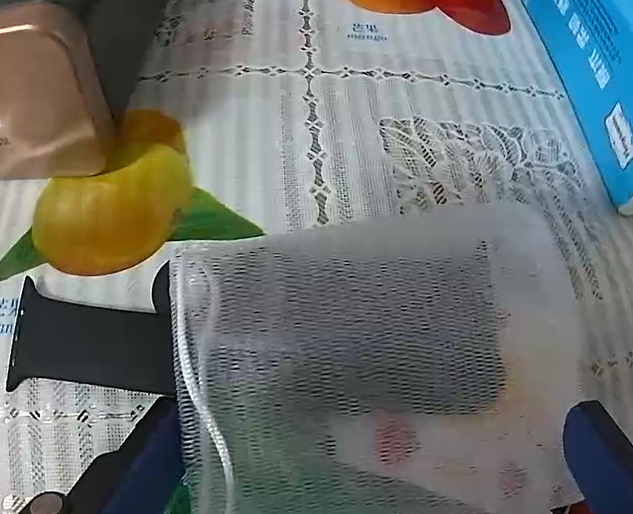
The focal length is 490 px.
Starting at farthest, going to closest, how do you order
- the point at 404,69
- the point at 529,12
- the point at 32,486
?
the point at 529,12 → the point at 404,69 → the point at 32,486

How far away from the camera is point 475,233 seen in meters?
0.14

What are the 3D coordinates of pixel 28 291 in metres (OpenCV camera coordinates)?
(-0.087, 0.009, 0.127)

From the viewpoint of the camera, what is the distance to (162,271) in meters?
0.13

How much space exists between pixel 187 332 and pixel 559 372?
0.335ft

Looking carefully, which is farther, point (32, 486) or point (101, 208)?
point (101, 208)

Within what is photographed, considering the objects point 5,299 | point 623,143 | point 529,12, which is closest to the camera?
point 5,299

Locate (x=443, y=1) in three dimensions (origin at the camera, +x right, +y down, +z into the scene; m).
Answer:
(0.058, -0.125, 0.206)

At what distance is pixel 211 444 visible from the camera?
10.2 cm

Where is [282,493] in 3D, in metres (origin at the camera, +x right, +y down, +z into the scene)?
(-0.009, 0.054, 0.102)

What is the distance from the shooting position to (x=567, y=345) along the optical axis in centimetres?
12.7

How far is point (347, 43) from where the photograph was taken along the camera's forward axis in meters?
0.18

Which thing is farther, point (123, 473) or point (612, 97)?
point (612, 97)

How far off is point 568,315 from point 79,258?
14.9cm

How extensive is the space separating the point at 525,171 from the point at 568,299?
5.4 centimetres

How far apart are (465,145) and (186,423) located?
13.0 centimetres

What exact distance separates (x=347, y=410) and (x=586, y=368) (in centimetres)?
7.9

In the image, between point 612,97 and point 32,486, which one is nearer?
point 32,486

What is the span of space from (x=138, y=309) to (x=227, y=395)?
0.129ft

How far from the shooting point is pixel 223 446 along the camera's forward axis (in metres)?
0.10

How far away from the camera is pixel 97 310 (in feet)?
0.41

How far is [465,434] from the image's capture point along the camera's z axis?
113mm

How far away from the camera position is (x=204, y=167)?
15.2 cm
